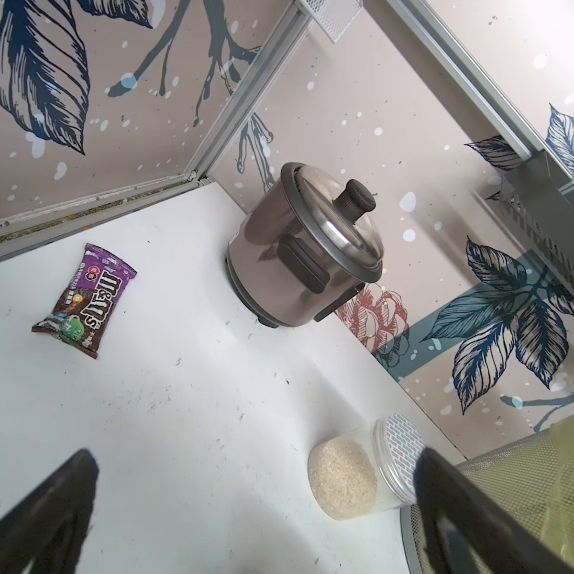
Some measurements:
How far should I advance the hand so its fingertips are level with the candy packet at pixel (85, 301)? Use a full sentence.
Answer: In the pointing direction, the distance still to close between the jaws and the candy packet at pixel (85, 301) is 9 inches.
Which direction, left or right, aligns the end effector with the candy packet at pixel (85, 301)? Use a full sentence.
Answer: Relative to the end effector, the candy packet at pixel (85, 301) falls on the left.
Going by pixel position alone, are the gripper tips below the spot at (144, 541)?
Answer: No.
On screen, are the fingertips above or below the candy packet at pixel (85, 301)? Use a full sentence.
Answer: In the photo, the fingertips are below the candy packet at pixel (85, 301).
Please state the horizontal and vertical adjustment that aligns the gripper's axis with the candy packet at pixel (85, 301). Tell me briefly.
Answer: Move 7 inches left and 3 inches down.
